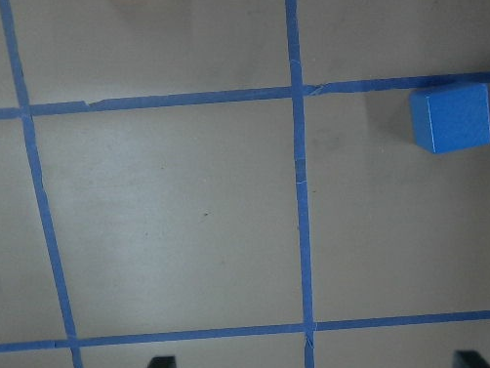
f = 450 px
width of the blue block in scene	61 millimeters
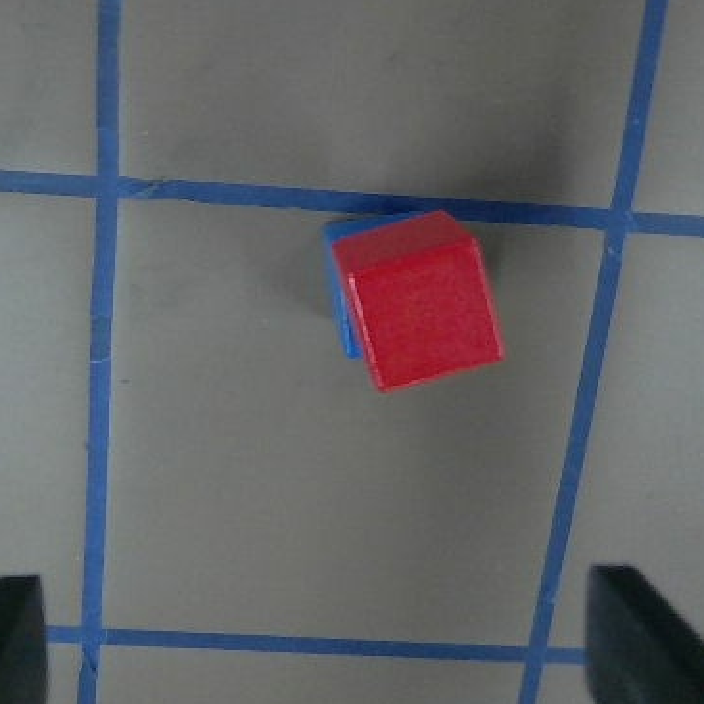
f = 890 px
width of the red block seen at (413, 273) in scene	49 millimeters
